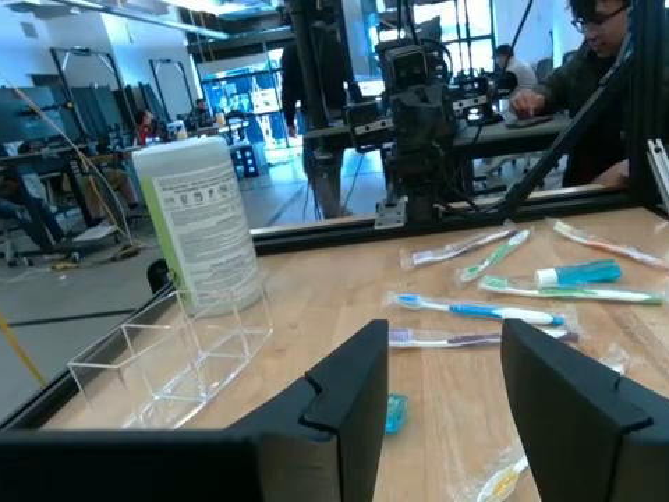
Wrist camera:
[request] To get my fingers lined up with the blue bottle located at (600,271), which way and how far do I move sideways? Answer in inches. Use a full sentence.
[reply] To be in line with the blue bottle located at (600,271), the fingertips should slide 8.2 in right.
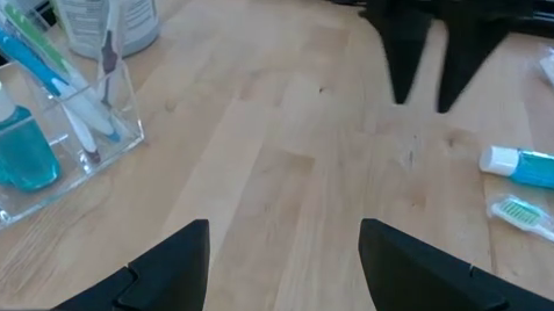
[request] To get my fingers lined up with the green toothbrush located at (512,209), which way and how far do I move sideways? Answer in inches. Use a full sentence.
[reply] To be in line with the green toothbrush located at (512,209), the fingertips should slide 7.2 in right.
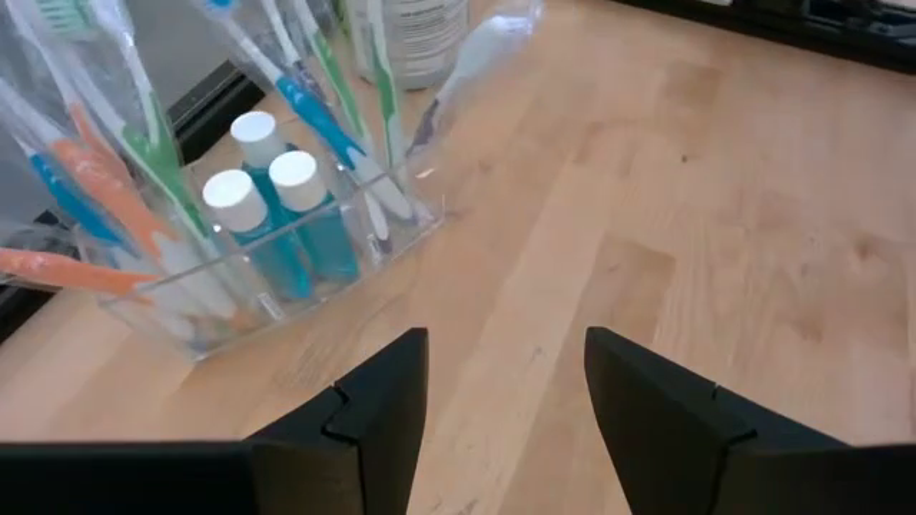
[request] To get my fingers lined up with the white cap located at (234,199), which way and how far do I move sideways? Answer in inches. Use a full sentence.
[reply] To be in line with the white cap located at (234,199), the fingertips should slide 4.5 in left.
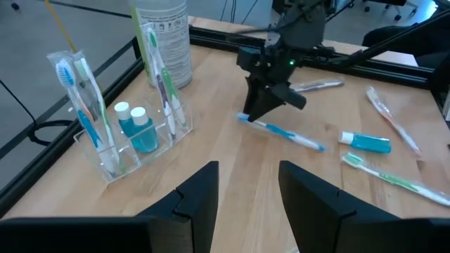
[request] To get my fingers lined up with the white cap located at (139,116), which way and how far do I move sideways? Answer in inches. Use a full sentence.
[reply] To be in line with the white cap located at (139,116), the fingertips should slide 5.6 in left.
